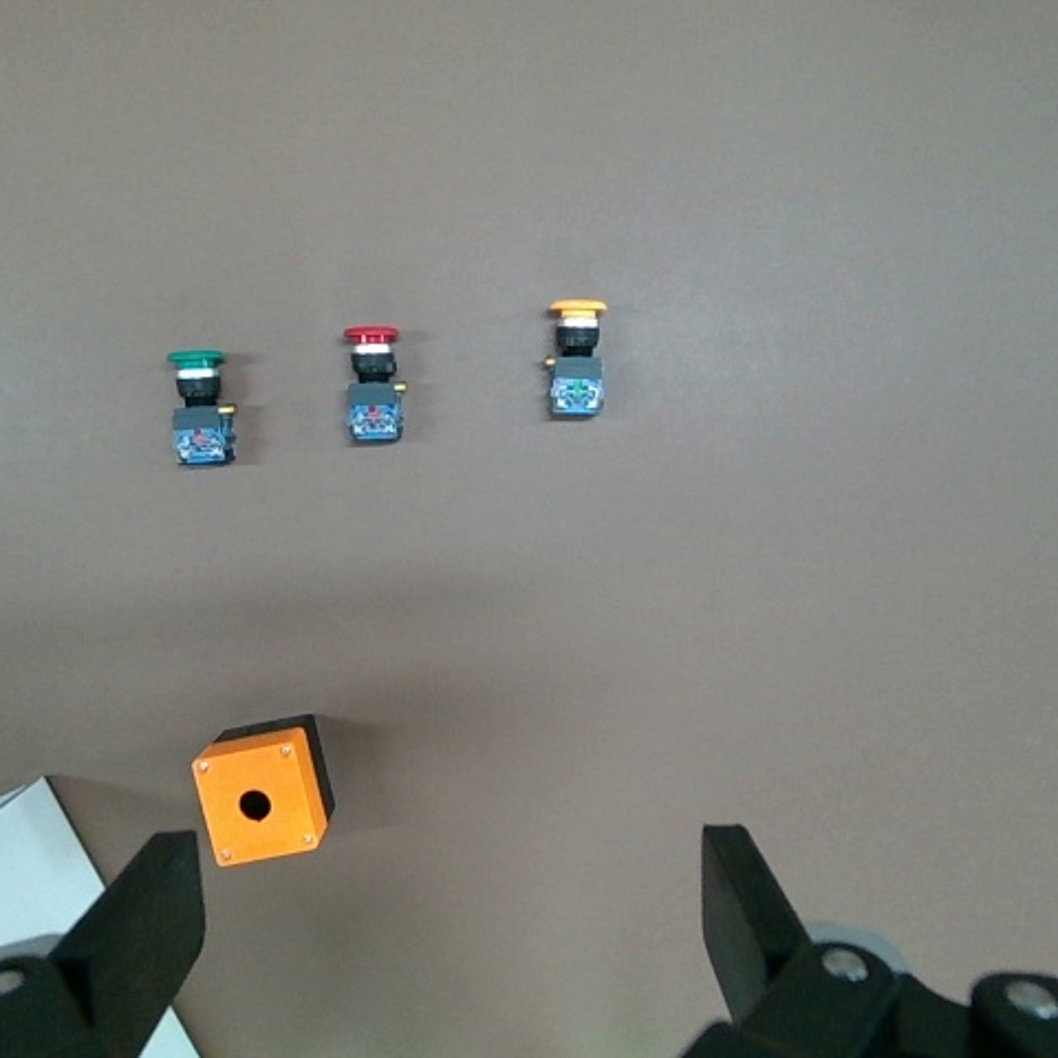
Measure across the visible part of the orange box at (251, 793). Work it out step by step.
Actual size ≈ 8.6 cm
Endpoints: (202, 805), (327, 777)
Size in pixels = sqrt((327 - 202)^2 + (805 - 777)^2) = 128 px
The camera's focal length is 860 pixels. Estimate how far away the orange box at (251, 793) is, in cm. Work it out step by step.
Distance from the camera = focal length * actual size / size in pixels = 860 * 8.6 / 128 = 57.8 cm
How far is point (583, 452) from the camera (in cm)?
61.6
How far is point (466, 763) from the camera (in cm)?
64.2
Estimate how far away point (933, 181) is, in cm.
59.2
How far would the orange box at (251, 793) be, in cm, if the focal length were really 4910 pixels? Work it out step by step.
Distance from the camera = focal length * actual size / size in pixels = 4910 * 8.6 / 128 = 329.9 cm
